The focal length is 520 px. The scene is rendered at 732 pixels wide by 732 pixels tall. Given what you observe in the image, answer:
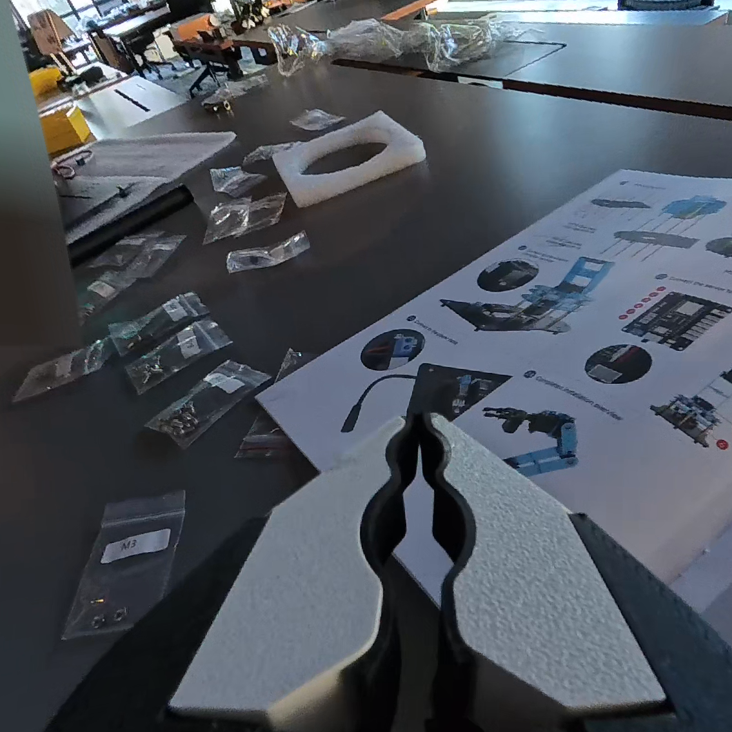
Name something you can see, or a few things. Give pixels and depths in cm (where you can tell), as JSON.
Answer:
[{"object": "open instruction booklet", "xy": [712, 351], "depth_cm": 19.3}, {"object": "white foam ring", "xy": [350, 157]}]

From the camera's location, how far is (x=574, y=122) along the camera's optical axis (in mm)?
445

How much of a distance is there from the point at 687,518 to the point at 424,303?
0.188 metres

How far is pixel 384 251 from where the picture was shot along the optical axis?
37.0 centimetres

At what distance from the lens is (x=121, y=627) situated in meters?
0.196

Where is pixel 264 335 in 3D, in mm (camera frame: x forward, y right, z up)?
(335, -60, 14)

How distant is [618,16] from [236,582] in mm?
2656

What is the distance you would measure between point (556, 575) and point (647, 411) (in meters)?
0.130

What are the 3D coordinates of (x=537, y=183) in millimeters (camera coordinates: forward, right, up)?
(381, 122, 123)

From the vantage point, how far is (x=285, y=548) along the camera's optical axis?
8.6 centimetres

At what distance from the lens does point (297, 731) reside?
0.193ft

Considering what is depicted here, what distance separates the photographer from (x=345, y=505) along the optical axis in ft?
0.317

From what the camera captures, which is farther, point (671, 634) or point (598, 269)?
point (598, 269)

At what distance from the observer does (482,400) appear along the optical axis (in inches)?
8.64

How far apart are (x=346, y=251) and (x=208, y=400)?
15.2 centimetres

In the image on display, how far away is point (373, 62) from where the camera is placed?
2.628 feet
